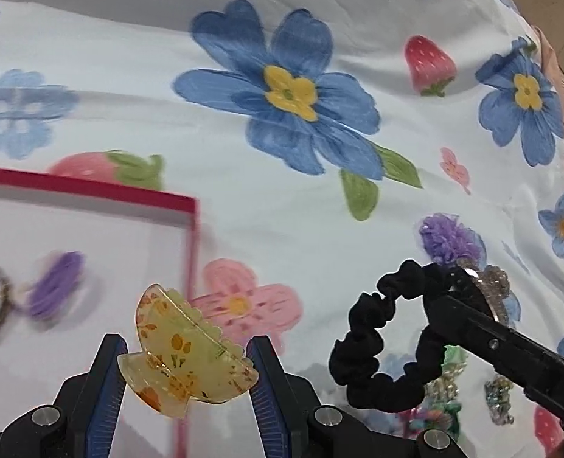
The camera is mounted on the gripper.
[request] Do you think point (176, 125) or point (451, 146) is closer to the camera?
[reply] point (176, 125)
[request] Do you think point (398, 274) or point (303, 75) is closer to the camera?
[reply] point (398, 274)
[request] Do you think point (421, 120) or point (319, 70) is closer to the camera?
[reply] point (319, 70)
[request] How much distance separates the camera from point (134, 277)?
[reply] 22.8 cm
[request] How far off is point (134, 277) from point (398, 274)?
[reply] 16.3 cm
[request] How much distance lies between point (319, 70) and point (451, 146), point to point?
[reply] 27.1 cm
